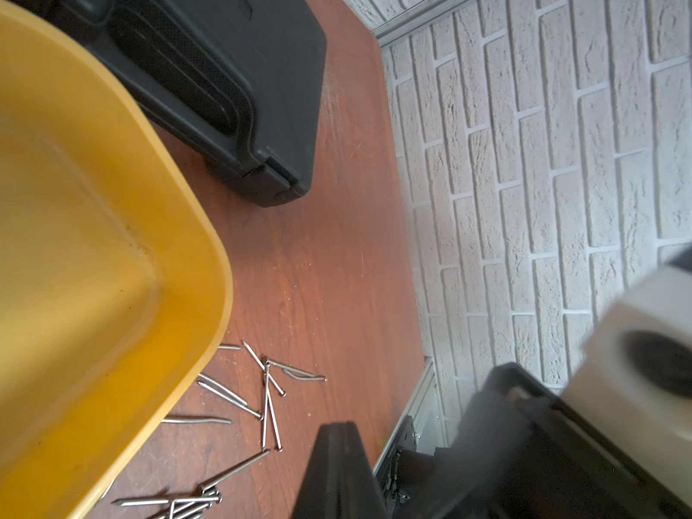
**Please tell me whether the point at (x=507, y=327) or the point at (x=108, y=502) is farther from the camera.**
The point at (x=507, y=327)

**Tell me: the point at (x=657, y=71) or the point at (x=425, y=333), which is nearer the camera?**
The point at (x=657, y=71)

**How far off is the point at (x=245, y=365) from whoever took this picture?**
Around 257 mm

**Camera-wise, the point at (x=387, y=198) or the point at (x=171, y=221), which is closer?**
The point at (x=171, y=221)

**Find the distance between the point at (x=425, y=333) and the point at (x=657, y=71).**
Around 593 mm

**How far do you reckon the point at (x=171, y=221) is from the point at (x=507, y=327)?**
Around 671 mm

